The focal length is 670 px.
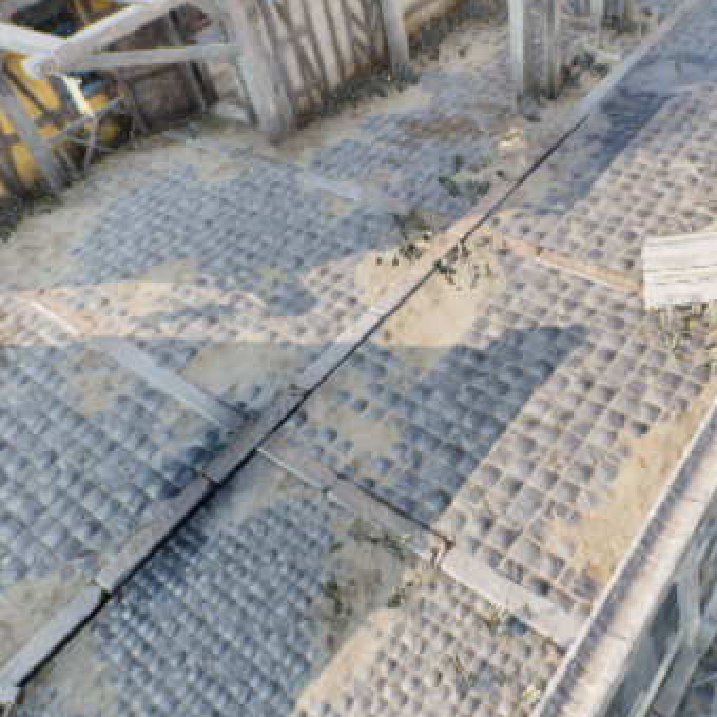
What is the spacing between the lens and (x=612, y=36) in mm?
12324

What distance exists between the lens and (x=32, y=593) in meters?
7.01

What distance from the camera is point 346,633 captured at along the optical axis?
5993 millimetres

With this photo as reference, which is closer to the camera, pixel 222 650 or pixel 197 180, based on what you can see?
pixel 222 650

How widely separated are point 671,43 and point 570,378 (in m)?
8.10

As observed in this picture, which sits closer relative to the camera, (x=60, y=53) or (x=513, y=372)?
(x=513, y=372)

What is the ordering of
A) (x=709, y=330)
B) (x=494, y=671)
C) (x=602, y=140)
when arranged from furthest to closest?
(x=602, y=140)
(x=709, y=330)
(x=494, y=671)

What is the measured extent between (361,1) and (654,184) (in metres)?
6.41

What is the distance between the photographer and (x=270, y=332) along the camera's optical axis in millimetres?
8842

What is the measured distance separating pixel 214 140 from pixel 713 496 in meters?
10.3

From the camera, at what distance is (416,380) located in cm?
775

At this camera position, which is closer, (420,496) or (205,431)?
(420,496)

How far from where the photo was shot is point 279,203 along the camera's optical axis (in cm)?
1082

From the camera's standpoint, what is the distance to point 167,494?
7.46 meters

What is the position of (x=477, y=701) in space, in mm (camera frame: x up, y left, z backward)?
(-2781, -987, -5361)

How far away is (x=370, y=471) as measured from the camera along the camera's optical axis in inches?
278

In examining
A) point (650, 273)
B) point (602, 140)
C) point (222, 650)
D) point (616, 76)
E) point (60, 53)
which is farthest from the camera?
point (616, 76)

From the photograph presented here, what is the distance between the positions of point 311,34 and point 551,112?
4285 millimetres

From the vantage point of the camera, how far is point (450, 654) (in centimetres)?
565

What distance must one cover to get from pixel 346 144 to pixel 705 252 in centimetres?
623

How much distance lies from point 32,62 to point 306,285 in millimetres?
4278

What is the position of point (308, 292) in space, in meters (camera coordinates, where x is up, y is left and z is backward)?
(0.89, 0.62, -9.22)

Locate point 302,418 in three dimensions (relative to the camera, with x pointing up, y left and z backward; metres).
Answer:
(-0.69, 0.59, -7.75)
